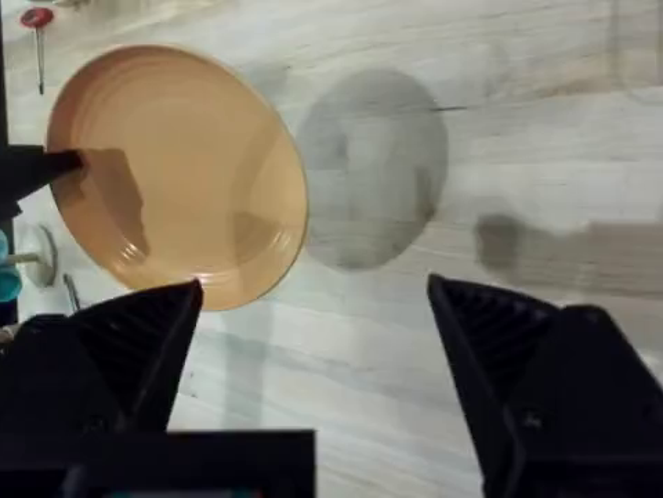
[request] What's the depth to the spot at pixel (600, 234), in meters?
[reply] 0.357
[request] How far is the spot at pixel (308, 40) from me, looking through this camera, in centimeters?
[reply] 47.7
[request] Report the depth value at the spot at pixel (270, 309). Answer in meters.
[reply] 0.540
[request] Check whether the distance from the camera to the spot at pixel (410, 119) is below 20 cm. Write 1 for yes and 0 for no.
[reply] 0
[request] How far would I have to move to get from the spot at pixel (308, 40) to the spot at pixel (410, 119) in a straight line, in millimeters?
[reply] 136
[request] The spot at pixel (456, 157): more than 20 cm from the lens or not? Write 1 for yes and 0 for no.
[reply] 1
